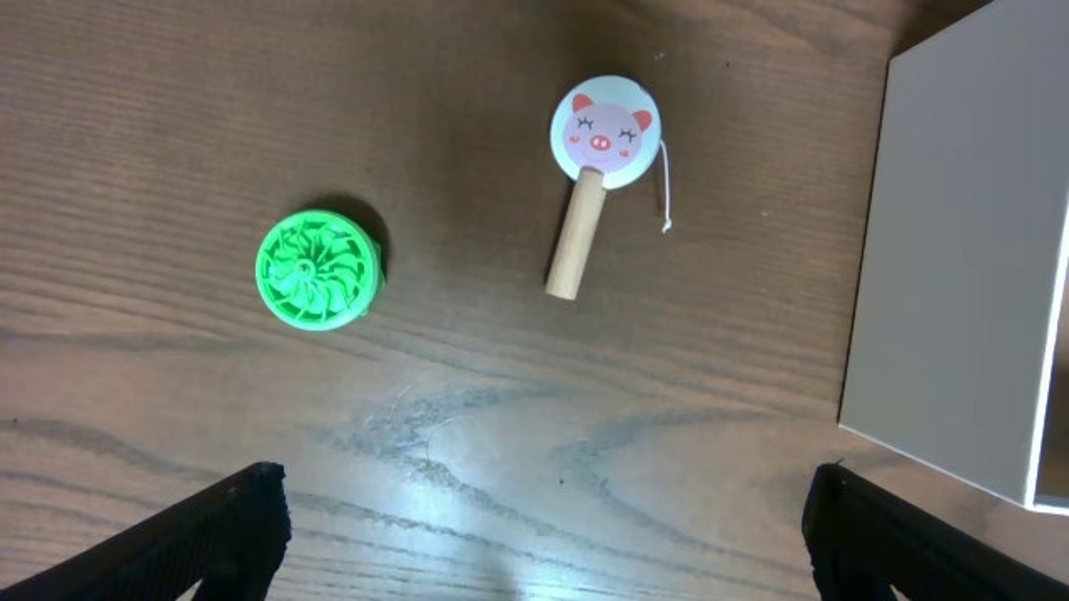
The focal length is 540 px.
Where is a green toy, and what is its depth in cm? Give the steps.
Pixel: (321, 277)
Opposite edges: (256, 270), (381, 270)
Apparent size = 381 - 256 = 125 px
Actual size: about 5.3 cm
Depth = focal length * actual size / apparent size = 540 * 5.3 / 125 = 22.9 cm
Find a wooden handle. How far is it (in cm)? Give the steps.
Pixel: (588, 192)
Opposite edges: (559, 295), (595, 170)
Apparent size = sqrt((595 - 559)^2 + (295 - 170)^2) = 130 px
Actual size: about 5.8 cm
Depth = focal length * actual size / apparent size = 540 * 5.8 / 130 = 24.1 cm
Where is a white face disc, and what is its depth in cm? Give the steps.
Pixel: (607, 117)
Opposite edges: (555, 115), (659, 146)
Apparent size = sqrt((659 - 555)^2 + (146 - 115)^2) = 109 px
Actual size: about 4.9 cm
Depth = focal length * actual size / apparent size = 540 * 4.9 / 109 = 24.3 cm
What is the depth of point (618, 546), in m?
0.269
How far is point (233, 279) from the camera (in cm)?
25.2
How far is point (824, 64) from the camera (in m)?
0.266
